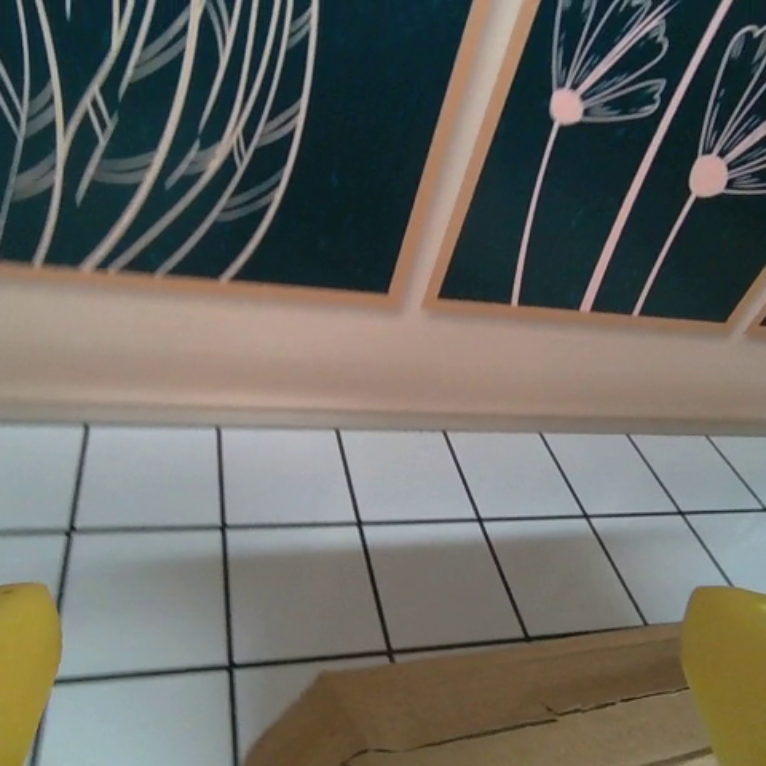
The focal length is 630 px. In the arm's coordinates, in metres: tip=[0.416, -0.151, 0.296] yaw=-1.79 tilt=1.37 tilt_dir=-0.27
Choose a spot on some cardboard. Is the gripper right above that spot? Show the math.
Cardboard: pixel (604, 698)
Spot straight below the gripper: below the picture
Error right in the picture: about 0.106 m
Error up in the picture: about 0.048 m
Picture right, in the arm's axes = (cos(yaw), sin(yaw)) = (cos(-1.79), sin(-1.79)) = (-0.217, -0.976)
Picture up, in the arm's axes = (-sin(yaw), cos(yaw)) = (0.976, -0.217)
Move = error right * picture right + error up * picture up = 0.106 * (-0.217, -0.976) + 0.048 * (0.976, -0.217) = (0.024, -0.114) m
Target = tip + move = (0.416, -0.151) + (0.024, -0.114) = (0.440, -0.265) m
Distance to move = sqrt(0.024^2 + (-0.114)^2) = 0.116 m
Lined up (within 0.02 m)? 0.116 >= 0.02, so no
